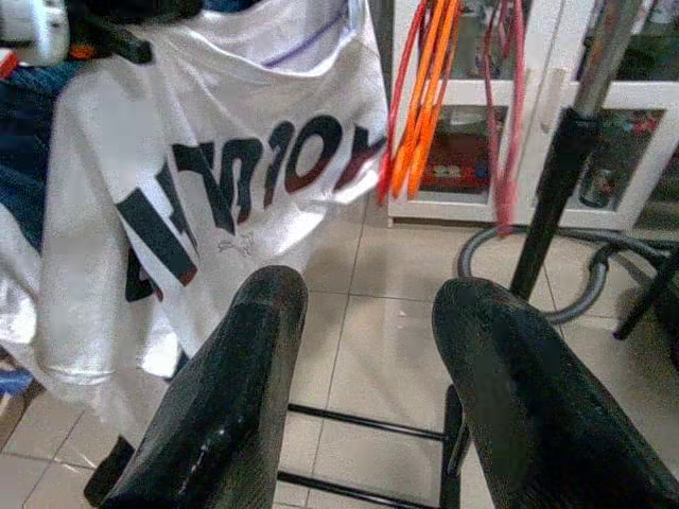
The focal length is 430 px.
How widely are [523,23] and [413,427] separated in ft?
2.759

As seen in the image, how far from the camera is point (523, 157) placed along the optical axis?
1.044m

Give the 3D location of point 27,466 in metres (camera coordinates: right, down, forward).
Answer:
(-0.634, 0.442, 0.879)

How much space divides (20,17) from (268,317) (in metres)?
0.255

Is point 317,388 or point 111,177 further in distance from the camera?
point 317,388

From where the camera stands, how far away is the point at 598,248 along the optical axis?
1.074 meters

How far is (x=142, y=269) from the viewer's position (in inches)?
15.01

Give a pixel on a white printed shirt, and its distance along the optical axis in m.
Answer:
(213, 179), 0.407 m

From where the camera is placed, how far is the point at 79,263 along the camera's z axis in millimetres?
343

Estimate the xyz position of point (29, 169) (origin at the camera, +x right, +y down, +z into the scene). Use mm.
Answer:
(-247, -64, 343)

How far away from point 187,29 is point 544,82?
84.9cm

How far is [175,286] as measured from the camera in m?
0.400

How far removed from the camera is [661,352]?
0.878 metres

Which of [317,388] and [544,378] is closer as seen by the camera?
[544,378]

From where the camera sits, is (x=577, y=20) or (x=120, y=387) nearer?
(x=120, y=387)

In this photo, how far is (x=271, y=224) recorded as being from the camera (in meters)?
0.511

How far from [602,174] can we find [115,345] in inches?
44.50

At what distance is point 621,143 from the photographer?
1.005 metres
